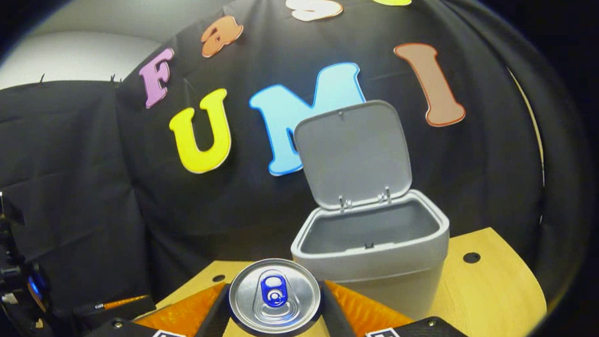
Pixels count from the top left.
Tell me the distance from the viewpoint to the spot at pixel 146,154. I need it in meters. 0.769 meters
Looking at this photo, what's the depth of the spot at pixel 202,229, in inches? 29.2 inches
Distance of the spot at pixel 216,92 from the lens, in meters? 0.653 meters
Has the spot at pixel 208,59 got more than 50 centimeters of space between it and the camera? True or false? True
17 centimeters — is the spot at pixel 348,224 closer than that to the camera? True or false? False
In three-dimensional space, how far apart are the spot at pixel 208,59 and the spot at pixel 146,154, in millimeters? 544 millimeters
